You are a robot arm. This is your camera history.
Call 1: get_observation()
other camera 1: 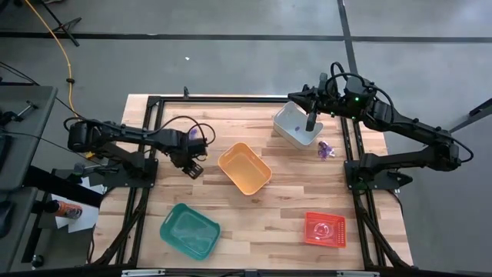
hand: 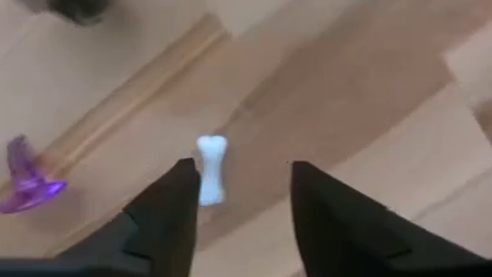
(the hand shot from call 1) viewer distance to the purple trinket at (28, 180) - 13 centimeters
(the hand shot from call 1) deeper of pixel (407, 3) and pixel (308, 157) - Pixel (308, 157)
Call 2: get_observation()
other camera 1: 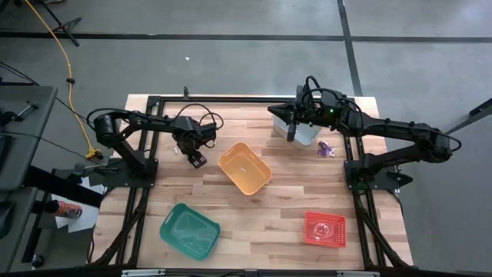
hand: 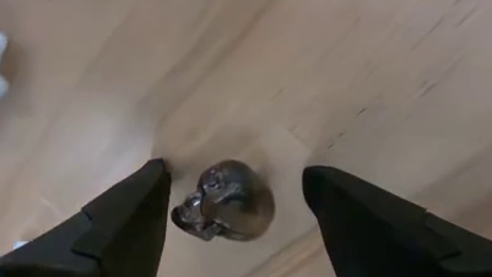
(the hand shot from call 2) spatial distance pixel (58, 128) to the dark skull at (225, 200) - 5 centimeters
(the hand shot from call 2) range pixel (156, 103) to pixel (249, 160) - 3 centimeters
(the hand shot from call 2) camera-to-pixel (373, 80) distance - 9 centimeters
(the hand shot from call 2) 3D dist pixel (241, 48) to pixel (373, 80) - 3 centimeters
